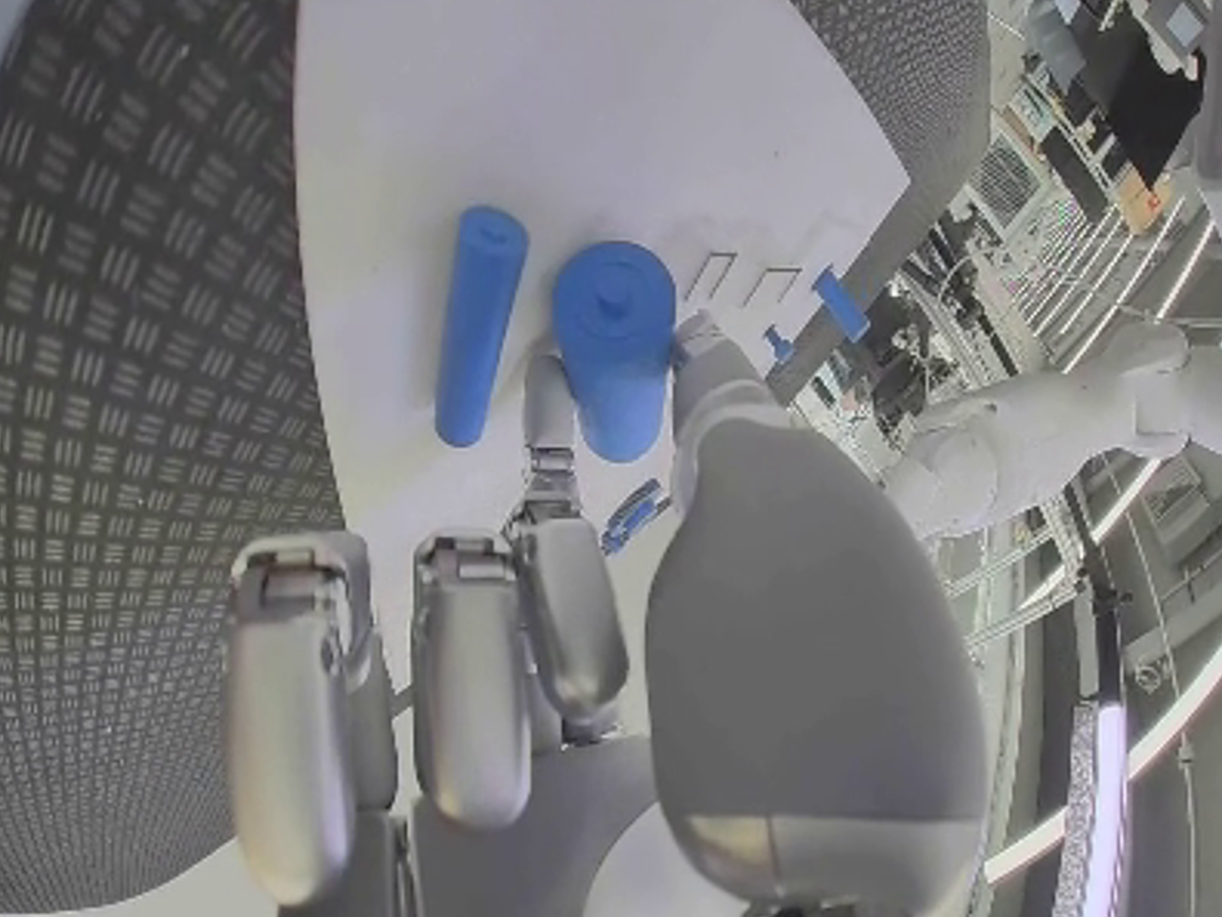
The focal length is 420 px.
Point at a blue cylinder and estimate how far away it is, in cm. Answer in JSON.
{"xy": [492, 248], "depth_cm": 7.1}
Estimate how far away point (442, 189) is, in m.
0.069
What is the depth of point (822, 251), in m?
0.229
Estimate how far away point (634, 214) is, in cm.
10.9
